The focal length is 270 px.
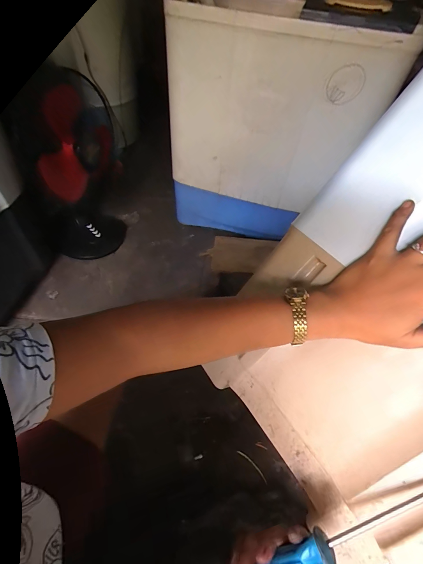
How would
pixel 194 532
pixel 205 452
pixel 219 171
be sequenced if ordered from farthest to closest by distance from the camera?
pixel 219 171, pixel 205 452, pixel 194 532

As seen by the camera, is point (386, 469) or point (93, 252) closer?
point (386, 469)

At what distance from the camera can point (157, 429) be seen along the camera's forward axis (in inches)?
29.72

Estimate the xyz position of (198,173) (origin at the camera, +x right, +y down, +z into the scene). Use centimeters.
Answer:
(-5.4, -43.8, 109.8)

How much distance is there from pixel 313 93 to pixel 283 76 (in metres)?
0.103

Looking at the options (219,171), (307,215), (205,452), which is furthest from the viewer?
(219,171)

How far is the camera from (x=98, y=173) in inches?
38.18

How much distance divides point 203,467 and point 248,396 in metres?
0.440

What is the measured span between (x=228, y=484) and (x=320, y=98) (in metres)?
1.090

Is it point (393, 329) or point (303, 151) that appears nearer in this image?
point (393, 329)

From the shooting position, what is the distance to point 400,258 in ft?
0.887

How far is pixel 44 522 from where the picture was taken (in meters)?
0.302

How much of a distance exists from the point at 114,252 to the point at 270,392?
0.947m

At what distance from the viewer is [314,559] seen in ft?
0.846

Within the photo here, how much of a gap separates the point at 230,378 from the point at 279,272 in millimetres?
175

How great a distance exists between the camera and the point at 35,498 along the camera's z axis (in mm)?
286

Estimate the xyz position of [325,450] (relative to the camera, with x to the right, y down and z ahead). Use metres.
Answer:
(0.129, 0.191, 0.310)

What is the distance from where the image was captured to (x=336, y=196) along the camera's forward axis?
12.85 inches

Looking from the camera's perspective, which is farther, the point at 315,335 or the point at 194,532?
the point at 194,532

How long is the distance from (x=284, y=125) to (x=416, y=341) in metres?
0.879

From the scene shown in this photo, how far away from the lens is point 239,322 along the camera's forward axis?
28.6 cm

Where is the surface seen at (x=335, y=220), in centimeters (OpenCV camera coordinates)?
(14.8, -7.4, 32.6)

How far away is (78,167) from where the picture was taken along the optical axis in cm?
92.4
